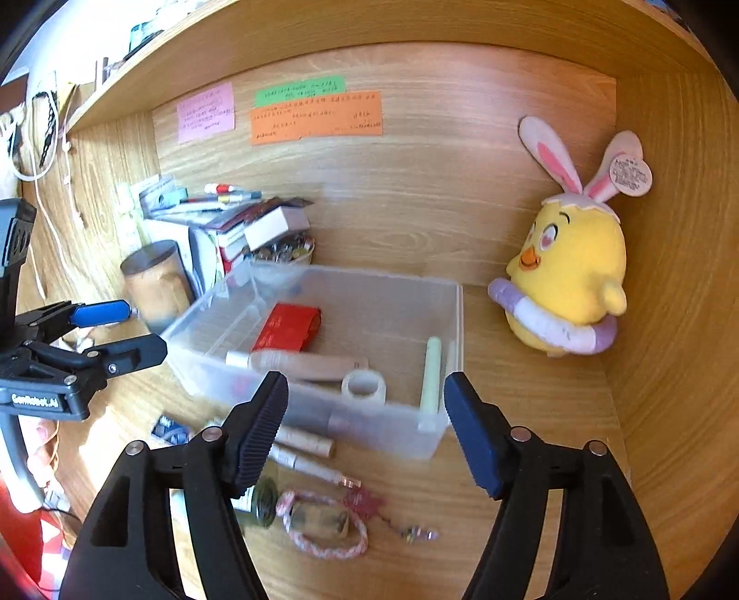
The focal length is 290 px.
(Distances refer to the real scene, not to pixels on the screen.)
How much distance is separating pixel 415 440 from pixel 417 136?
340mm

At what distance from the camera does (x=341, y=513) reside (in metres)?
0.157

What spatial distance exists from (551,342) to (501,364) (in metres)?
0.076

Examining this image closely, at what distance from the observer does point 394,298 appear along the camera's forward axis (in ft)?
1.004

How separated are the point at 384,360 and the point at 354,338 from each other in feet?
0.156

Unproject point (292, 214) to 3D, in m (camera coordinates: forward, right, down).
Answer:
(0.382, -0.102, -0.131)

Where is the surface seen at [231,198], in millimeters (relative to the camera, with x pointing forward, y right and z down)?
(381, -204, -167)

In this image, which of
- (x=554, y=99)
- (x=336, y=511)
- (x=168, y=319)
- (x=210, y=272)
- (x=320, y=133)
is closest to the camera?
(x=336, y=511)

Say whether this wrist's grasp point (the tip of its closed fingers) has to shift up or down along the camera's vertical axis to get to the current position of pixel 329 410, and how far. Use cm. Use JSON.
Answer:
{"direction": "down", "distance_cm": 3.5}

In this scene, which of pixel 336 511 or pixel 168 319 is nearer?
pixel 336 511

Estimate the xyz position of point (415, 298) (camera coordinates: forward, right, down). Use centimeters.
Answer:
(29.8, 5.4, -0.9)

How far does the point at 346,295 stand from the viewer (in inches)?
12.59

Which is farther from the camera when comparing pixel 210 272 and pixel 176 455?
pixel 210 272

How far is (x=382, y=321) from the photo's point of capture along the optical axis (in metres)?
0.327

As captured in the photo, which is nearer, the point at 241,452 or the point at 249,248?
the point at 241,452

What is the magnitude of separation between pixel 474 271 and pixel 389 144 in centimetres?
21.7

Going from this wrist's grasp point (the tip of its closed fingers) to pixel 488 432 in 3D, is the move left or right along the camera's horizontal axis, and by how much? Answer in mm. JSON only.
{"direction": "right", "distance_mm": 35}

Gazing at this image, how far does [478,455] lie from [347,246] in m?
0.391

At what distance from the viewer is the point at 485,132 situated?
28.4cm

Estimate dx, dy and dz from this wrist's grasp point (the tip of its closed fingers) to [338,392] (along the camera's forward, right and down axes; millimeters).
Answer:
(133, -25, 44)

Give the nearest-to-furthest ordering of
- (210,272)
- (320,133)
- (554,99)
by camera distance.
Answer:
(554,99) < (320,133) < (210,272)

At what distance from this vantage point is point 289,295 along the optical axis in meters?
0.344

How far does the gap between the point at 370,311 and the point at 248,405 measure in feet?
0.801

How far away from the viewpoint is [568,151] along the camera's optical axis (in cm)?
25.1

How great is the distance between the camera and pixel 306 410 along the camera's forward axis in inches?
7.82

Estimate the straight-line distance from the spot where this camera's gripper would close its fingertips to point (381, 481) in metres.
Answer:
0.116

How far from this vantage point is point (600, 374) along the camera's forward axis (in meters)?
0.247
